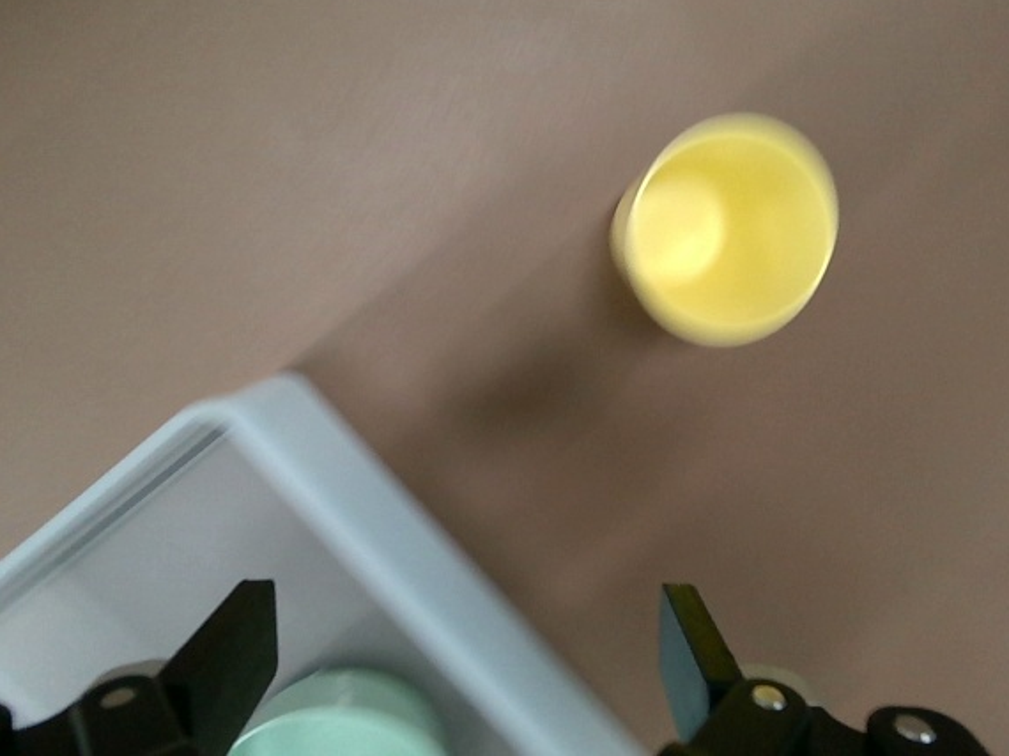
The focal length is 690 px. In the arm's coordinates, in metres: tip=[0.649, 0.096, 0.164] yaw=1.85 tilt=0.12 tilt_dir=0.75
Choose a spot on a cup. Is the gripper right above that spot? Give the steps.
Cup: pixel (726, 229)
Spot straight below the gripper: (473, 401)
Gap right in the image ≈ 0.122 m
Gap up in the image ≈ 0.080 m
Image right, in the arm's axes = (cos(yaw), sin(yaw)) = (cos(1.85), sin(1.85)) = (-0.276, 0.961)
Image up, in the arm's axes = (-sin(yaw), cos(yaw)) = (-0.961, -0.276)
Move = gap right · image right + gap up · image up = 0.122 · (-0.276, 0.961) + 0.080 · (-0.961, -0.276) = (-0.111, 0.095) m
Goal = tip + move = (0.649, 0.096) + (-0.111, 0.095) = (0.538, 0.191) m
Distance to move = √((-0.111)² + 0.095²) = 0.146 m
Lined up (within 0.02 m)? 0.146 ≥ 0.02, so no
